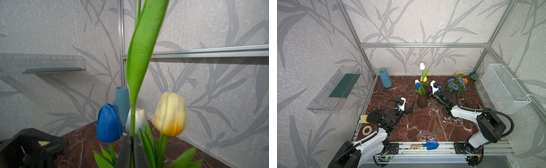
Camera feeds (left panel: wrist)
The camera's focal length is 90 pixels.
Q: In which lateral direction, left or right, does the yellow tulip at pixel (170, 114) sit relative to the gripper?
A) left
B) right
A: B
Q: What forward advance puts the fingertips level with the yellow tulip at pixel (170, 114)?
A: 10 millimeters
